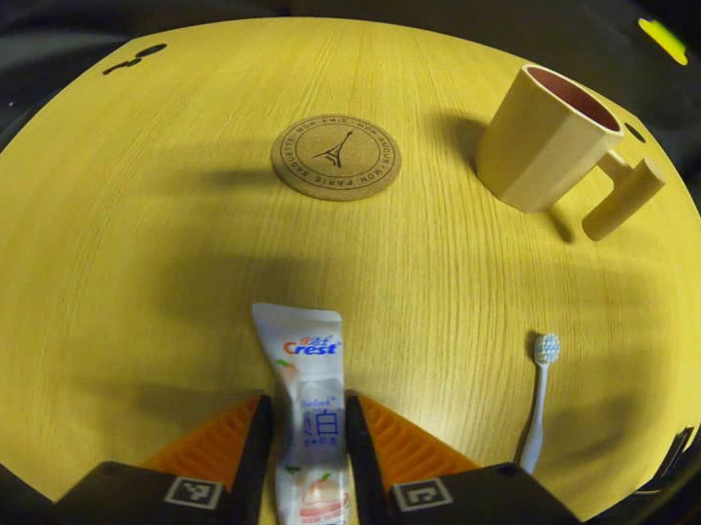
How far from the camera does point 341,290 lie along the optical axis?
162mm

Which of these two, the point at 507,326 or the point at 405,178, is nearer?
the point at 507,326

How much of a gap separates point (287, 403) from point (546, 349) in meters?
0.147

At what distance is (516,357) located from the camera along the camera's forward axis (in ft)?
0.508

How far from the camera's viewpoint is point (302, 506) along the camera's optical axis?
97 millimetres

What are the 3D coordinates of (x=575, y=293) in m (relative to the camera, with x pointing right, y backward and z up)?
(0.160, -0.177, -0.023)

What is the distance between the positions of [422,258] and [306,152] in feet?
0.364

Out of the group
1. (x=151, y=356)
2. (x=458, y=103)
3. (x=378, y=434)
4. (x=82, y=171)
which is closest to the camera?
(x=378, y=434)

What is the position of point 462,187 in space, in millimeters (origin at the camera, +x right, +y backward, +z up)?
(79, -202, 59)

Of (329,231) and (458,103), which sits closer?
(329,231)

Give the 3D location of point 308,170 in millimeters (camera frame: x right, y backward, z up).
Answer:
(-26, -191, 67)

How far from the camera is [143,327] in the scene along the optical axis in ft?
0.455

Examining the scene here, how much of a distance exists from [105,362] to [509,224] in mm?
273

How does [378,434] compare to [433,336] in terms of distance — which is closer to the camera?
[378,434]

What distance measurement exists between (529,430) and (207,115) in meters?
0.348

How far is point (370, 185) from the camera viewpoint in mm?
193

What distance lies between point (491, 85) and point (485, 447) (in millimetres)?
397

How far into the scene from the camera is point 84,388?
116 millimetres

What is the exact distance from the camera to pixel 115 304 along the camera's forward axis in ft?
0.464

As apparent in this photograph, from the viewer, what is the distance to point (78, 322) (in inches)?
5.21

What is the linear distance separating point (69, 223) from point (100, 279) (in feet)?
0.239

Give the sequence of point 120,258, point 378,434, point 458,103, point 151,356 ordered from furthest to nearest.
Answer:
point 458,103, point 120,258, point 151,356, point 378,434

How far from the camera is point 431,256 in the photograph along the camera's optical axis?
17.6cm
